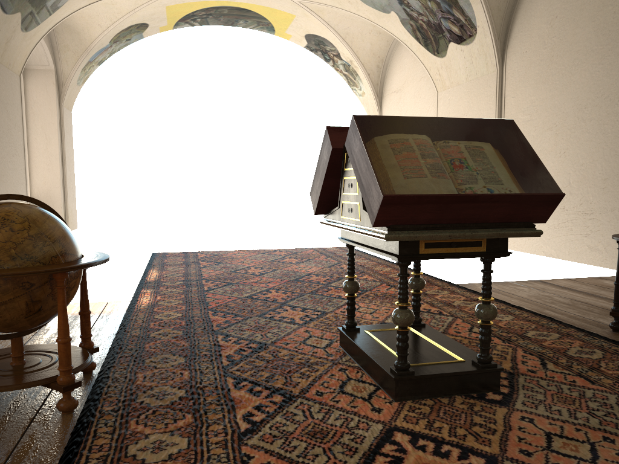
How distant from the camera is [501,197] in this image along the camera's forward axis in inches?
132

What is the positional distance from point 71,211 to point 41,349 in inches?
621

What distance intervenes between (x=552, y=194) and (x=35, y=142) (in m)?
17.4

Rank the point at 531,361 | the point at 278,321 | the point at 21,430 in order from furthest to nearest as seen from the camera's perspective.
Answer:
1. the point at 278,321
2. the point at 531,361
3. the point at 21,430

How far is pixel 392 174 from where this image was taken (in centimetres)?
332

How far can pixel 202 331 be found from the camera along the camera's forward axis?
17.8ft

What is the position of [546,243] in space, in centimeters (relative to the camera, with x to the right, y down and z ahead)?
(496, 1, 1120)

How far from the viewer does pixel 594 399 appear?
3.65 meters

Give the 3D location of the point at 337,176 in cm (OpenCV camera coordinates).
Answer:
(23, -56, 447)

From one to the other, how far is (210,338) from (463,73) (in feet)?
37.4

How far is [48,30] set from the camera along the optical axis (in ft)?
43.9

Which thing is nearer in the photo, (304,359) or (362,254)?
(304,359)

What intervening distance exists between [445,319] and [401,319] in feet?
8.01

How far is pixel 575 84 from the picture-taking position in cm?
1025

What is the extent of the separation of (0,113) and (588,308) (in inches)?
463

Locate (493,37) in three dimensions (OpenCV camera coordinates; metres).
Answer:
(4.21, -4.69, 12.25)

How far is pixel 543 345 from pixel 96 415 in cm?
380

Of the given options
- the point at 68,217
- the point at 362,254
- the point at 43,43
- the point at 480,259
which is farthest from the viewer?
the point at 68,217

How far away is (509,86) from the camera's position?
12.3 meters

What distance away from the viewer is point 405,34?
15.3 meters

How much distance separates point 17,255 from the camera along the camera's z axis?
11.1ft

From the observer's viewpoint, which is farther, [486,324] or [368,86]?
[368,86]

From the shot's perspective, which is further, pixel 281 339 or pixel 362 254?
pixel 362 254
